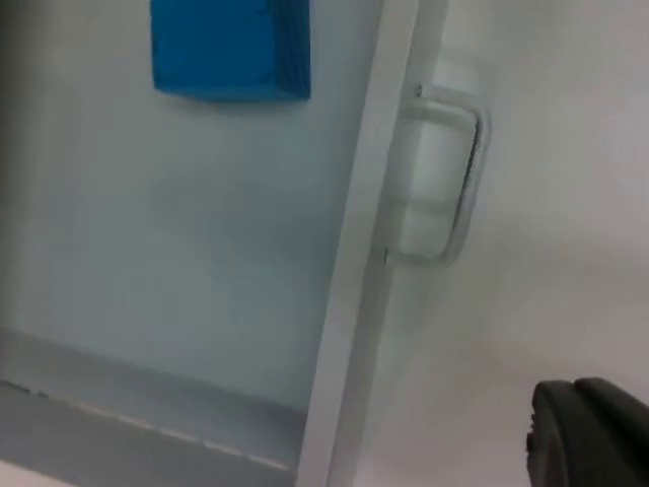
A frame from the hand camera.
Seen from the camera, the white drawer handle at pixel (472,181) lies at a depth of 26.3 cm.
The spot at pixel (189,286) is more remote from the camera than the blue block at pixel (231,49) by 8.2 cm.
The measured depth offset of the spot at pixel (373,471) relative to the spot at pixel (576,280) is 3.9 cm.
